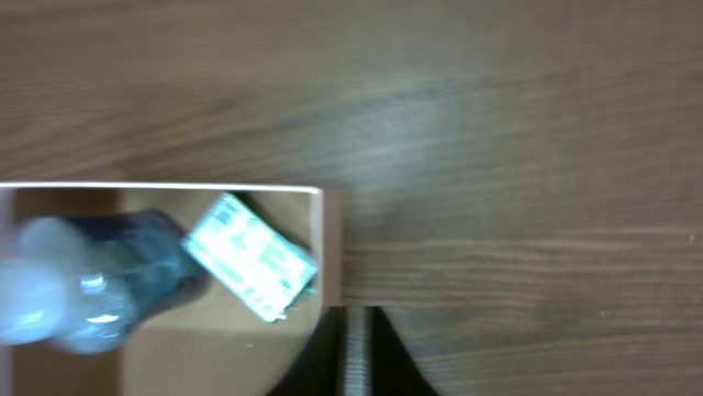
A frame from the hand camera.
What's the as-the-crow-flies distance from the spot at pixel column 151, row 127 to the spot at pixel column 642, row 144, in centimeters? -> Straight line: 38.3 cm.
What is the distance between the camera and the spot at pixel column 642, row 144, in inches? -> It's about 10.3 in away.
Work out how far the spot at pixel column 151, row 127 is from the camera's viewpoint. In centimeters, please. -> Depth: 29.4 cm.
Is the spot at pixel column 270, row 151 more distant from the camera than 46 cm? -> No
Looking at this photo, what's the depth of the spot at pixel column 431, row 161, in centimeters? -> The camera is 27.4 cm from the spot at pixel column 431, row 161.
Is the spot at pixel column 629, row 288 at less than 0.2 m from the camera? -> No
